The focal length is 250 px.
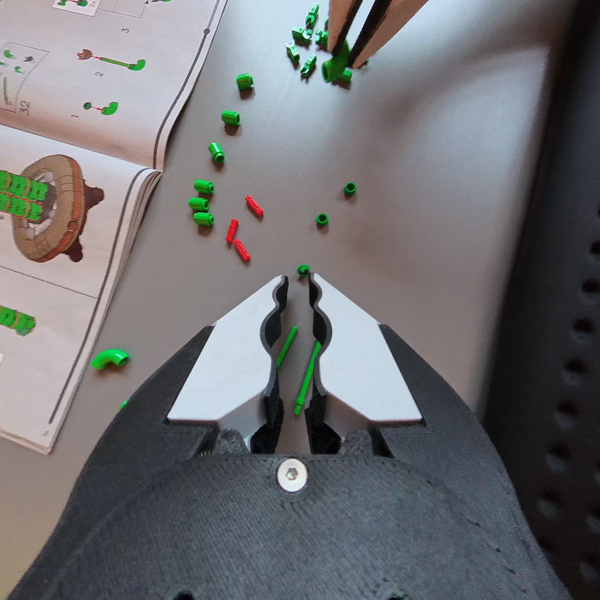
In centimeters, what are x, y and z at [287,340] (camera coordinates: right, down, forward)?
(-0.8, 2.5, 15.6)

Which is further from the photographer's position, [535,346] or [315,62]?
[315,62]

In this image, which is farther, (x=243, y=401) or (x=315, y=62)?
(x=315, y=62)

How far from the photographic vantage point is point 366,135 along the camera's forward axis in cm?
17.1

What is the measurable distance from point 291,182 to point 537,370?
0.179m

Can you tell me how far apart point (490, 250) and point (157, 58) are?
0.269m

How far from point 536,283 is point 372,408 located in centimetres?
14.0

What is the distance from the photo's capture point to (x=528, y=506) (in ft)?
0.409

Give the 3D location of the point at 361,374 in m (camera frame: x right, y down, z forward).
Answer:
(0.018, 0.022, 0.076)

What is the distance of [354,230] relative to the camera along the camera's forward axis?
16.5 centimetres

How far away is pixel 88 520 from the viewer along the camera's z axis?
1.88 inches

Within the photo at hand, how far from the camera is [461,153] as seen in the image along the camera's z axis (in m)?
0.167

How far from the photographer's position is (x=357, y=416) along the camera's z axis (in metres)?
0.065

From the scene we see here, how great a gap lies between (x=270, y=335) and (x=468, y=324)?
127mm

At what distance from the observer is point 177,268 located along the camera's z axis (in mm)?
168

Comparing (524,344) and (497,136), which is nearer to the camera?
(524,344)

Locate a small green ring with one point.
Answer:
(302, 270)

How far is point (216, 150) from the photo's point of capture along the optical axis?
0.167 metres
